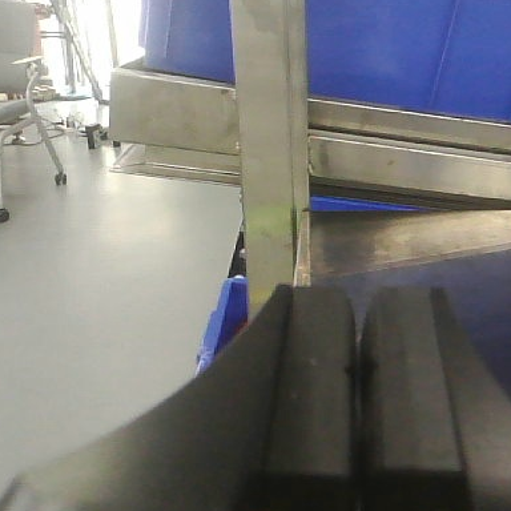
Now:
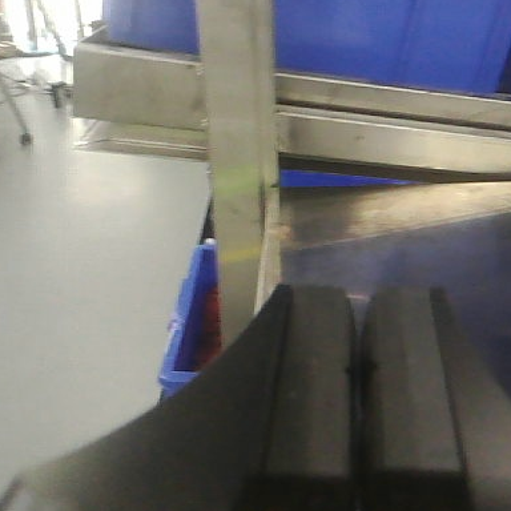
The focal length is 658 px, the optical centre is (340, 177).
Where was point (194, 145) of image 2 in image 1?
[227, 170]
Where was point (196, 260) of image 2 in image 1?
[224, 292]
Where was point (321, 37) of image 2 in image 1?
[353, 66]
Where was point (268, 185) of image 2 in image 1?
[299, 209]
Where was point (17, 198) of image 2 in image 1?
[48, 236]
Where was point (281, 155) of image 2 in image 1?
[313, 179]
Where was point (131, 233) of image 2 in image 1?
[158, 272]
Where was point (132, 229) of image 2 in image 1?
[159, 268]
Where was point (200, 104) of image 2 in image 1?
[233, 128]
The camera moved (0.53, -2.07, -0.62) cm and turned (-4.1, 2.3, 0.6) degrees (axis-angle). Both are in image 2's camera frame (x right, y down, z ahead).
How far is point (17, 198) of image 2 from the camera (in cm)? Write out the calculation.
Same point in image 1: (48, 236)
Lens distortion: small
Without the rotation = (48, 236) rotated by (4.1, -2.3, -0.6) degrees = (17, 193)
Parallax in y = 193 - 198 = -5 px, too small to triangulate
Estimated depth ≈ 233.0 cm
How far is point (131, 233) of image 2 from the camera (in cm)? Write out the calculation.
Same point in image 1: (158, 272)
Lens distortion: small
Without the rotation = (158, 272) rotated by (4.1, -2.3, -0.6) degrees = (132, 227)
Parallax in y = 227 - 233 = -6 px, too small to triangulate
Estimated depth ≈ 208.3 cm
